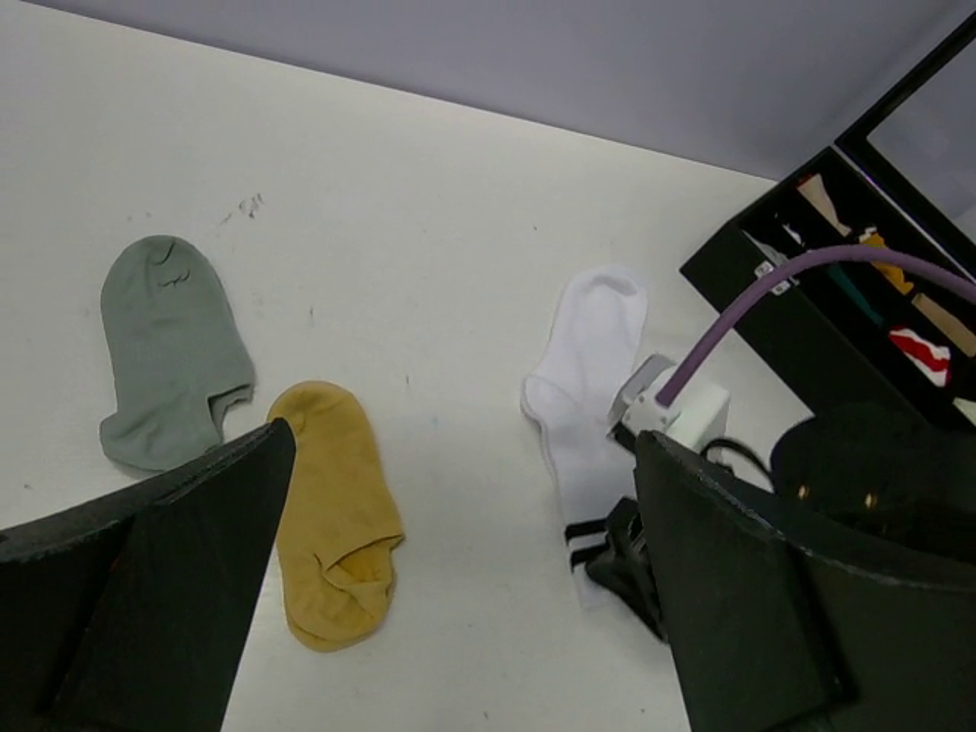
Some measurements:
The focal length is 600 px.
If someone who confuses left with right were asked to point at the object on the right here, which would they point at, the grey sock at <180, 365> or the mustard sock at <340, 529>?
A) the grey sock B) the mustard sock
A
If objects in the photo were listed from top to bottom, which of the grey sock at <180, 365> or the mustard sock at <340, 529> would come later?
A) the grey sock B) the mustard sock
B
When swapping the white sock at <590, 351> and the mustard sock at <340, 529>, which object travels toward the left of the frame: the white sock at <590, 351> or the mustard sock at <340, 529>?
A) the white sock B) the mustard sock
A
Suppose the robot spins its wrist half a turn around the camera's viewing axis. Would the white sock at <590, 351> then appear left or right of the grey sock at <180, 365>?
A) right B) left
B
